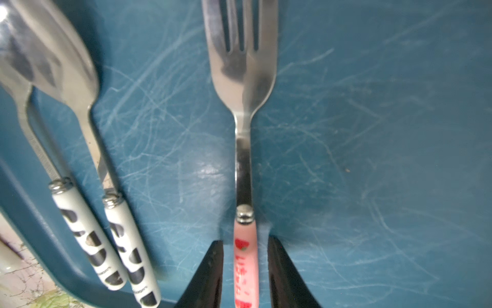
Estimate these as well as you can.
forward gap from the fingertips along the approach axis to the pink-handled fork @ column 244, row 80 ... 9 mm.
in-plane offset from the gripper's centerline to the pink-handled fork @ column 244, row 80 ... Left: 0 mm and up: 81 mm.
